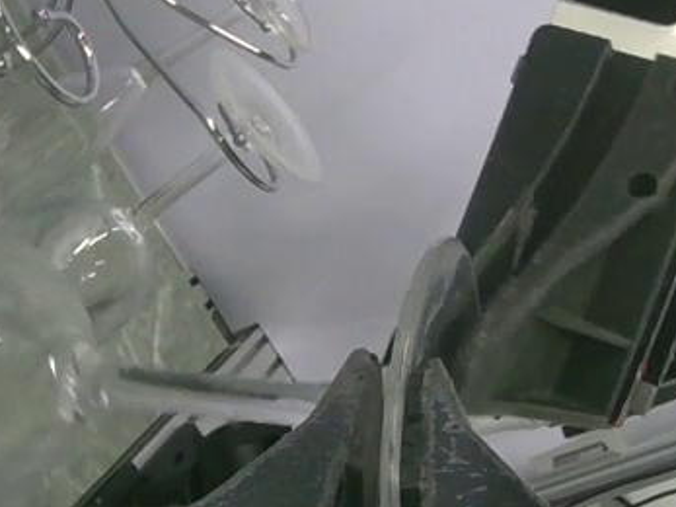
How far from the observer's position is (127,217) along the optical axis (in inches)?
32.67

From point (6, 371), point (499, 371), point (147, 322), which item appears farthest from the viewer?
point (147, 322)

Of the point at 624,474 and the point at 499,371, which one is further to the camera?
the point at 624,474

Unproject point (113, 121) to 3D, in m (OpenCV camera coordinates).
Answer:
(-0.223, -0.133, 0.885)

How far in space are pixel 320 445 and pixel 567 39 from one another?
16.7 centimetres

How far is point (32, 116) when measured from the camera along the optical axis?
0.771 meters

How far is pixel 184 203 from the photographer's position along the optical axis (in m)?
0.909

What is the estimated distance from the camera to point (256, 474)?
9.1cm

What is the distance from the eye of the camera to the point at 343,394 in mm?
117

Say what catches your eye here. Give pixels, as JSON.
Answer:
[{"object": "glass", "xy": [404, 379]}]

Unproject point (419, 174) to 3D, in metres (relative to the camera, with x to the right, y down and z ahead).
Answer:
(0.083, -0.077, 0.829)

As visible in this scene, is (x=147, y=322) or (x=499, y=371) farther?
(x=147, y=322)

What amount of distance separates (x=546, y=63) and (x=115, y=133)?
2.397ft

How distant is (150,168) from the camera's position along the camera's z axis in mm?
907

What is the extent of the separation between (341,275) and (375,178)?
0.114 meters

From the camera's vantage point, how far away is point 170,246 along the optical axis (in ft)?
2.915

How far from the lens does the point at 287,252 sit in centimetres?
89.8

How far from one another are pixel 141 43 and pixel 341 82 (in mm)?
199
